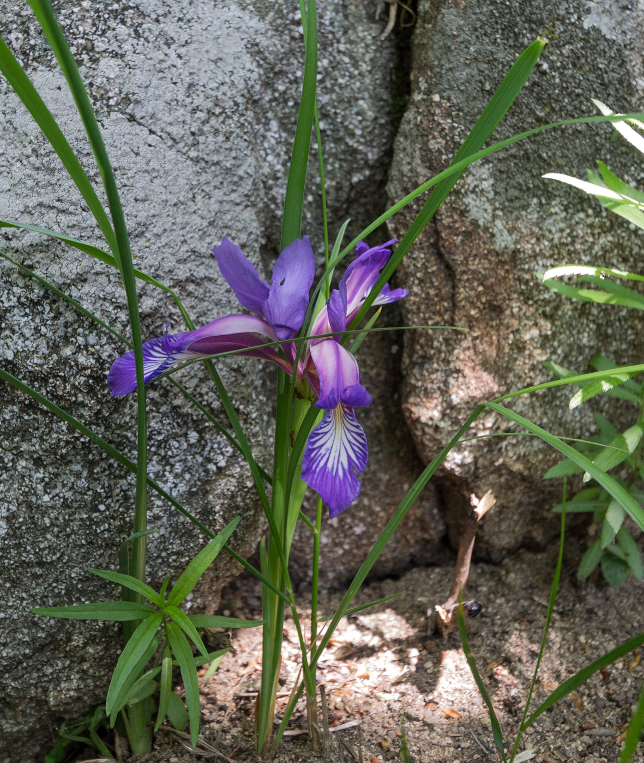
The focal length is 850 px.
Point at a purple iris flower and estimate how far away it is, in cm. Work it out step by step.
Pixel: (282, 326)
Edge pixels: (213, 250), (366, 461)
Span in pixels = sqrt((366 - 213)**2 + (461 - 250)**2) = 261 px
Actual span ~ 6.5 cm
Depth = focal length * actual span / span in pixels = 850 * 6.5 / 261 = 21.2 cm
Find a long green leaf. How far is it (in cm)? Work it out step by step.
Pixel: (463, 153)
Edge pixels: (351, 325), (541, 41)
Span in pixels = sqrt((541 - 351)**2 + (325 - 41)**2) = 342 px
Actual span ~ 8.2 cm
Depth = focal length * actual span / span in pixels = 850 * 8.2 / 342 = 20.4 cm
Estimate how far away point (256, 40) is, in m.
0.293
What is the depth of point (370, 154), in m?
0.317
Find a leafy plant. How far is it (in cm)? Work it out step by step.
Pixel: (157, 641)
Edge pixels: (125, 723), (237, 517)
Span in pixels = sqrt((237 - 125)**2 + (723 - 517)**2) = 234 px
Actual span ~ 6.0 cm
Depth = focal length * actual span / span in pixels = 850 * 6.0 / 234 = 21.8 cm
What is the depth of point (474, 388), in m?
0.305
